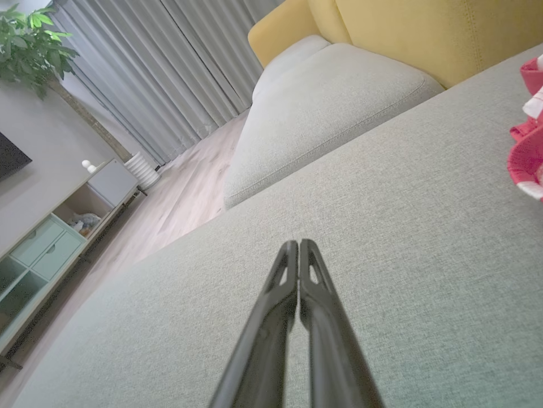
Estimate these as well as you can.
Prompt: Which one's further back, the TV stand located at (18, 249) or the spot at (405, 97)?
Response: the TV stand located at (18, 249)

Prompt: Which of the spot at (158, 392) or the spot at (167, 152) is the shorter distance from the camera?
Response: the spot at (158, 392)

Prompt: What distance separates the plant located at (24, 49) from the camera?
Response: about 8.9 feet

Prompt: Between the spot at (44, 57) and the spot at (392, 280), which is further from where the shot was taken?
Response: the spot at (44, 57)

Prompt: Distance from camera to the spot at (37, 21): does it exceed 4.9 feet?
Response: yes

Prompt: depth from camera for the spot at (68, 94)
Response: about 10.2 feet

